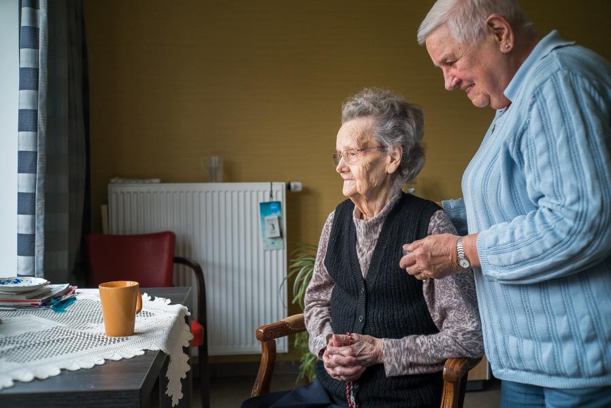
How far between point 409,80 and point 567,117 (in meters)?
2.60

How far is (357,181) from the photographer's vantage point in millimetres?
1667

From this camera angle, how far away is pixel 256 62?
3.37 meters

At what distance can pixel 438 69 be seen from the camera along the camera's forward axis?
3.47 meters

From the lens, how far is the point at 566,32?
11.8ft

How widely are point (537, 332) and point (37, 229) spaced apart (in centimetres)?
209

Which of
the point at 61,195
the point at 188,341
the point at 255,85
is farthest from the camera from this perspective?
the point at 255,85

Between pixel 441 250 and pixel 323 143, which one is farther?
pixel 323 143

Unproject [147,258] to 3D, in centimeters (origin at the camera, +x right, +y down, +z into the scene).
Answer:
(-85, 29, 294)

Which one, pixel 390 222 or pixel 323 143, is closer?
pixel 390 222

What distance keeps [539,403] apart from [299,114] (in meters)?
2.51

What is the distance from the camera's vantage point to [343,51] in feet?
11.2

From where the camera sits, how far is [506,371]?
1.15 metres

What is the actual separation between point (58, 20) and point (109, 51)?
67 centimetres

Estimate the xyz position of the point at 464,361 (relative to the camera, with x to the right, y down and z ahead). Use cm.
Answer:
(41, 40, 140)

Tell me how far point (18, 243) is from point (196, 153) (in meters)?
1.27

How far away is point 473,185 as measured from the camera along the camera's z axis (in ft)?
3.92

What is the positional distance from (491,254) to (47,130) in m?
2.13

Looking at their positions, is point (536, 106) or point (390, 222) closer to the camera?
point (536, 106)

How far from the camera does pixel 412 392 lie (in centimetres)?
149

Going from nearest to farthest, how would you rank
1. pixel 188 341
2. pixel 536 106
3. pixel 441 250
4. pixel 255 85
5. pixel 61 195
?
pixel 536 106
pixel 441 250
pixel 188 341
pixel 61 195
pixel 255 85

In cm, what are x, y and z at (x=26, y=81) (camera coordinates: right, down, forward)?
(-119, -52, 232)

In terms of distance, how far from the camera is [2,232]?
2562 millimetres
